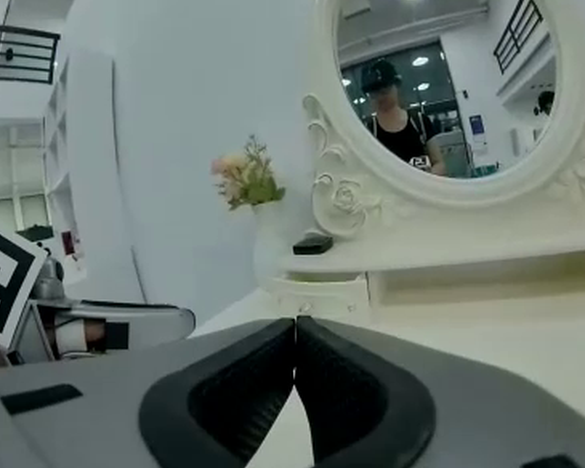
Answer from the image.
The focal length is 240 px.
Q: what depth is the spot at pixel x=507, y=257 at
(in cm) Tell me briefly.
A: The depth is 26.3 cm.
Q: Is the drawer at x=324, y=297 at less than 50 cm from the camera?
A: yes
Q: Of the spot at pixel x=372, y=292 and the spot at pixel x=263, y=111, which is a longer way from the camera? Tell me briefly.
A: The spot at pixel x=263, y=111 sits farther back.
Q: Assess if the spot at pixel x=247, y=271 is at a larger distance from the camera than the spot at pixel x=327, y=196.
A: yes
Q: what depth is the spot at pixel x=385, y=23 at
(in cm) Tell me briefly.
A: Depth: 36.2 cm.
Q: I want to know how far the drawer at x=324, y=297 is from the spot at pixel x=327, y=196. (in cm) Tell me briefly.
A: Roughly 22.0 cm.
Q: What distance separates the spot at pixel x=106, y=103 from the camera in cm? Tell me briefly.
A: Around 93.9 cm.
